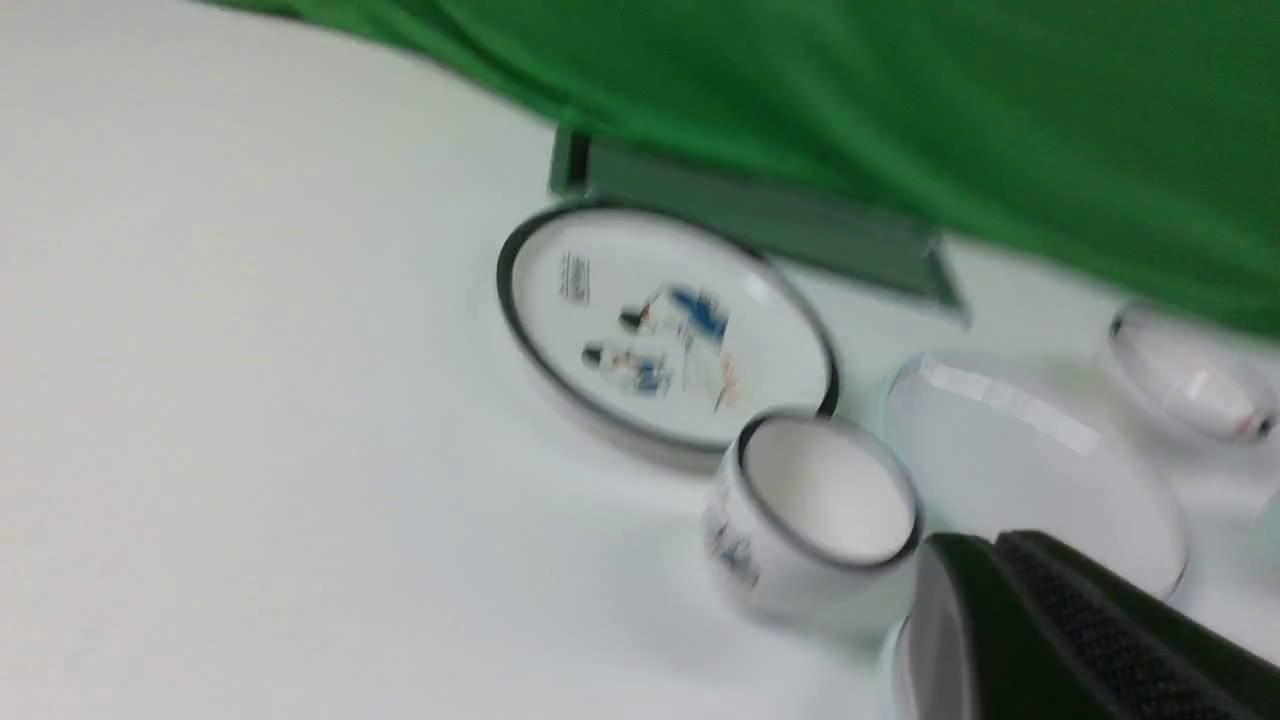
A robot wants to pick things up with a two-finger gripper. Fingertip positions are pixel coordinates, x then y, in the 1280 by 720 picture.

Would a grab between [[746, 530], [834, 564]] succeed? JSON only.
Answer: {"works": false, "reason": "too_narrow"}

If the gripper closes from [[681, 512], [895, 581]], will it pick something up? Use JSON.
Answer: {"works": true}

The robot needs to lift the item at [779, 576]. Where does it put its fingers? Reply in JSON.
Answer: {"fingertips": [[714, 440], [897, 593]]}

